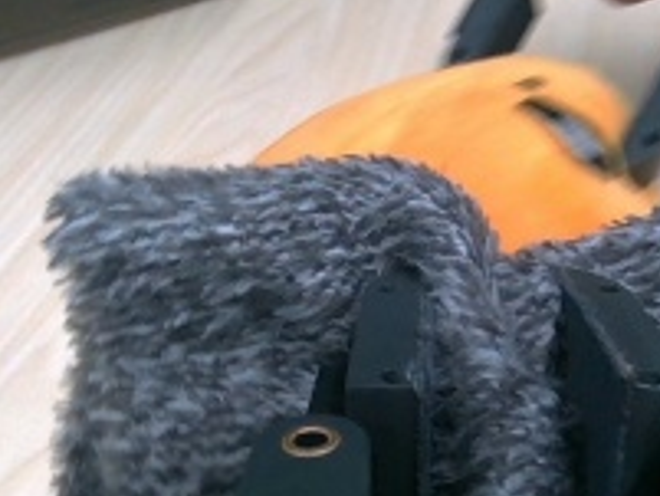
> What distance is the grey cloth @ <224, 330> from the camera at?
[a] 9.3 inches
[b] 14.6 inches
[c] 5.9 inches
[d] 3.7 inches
d
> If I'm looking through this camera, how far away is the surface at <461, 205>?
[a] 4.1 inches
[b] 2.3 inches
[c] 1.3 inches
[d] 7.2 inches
a
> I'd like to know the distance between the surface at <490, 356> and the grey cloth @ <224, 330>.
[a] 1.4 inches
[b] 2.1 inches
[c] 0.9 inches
a
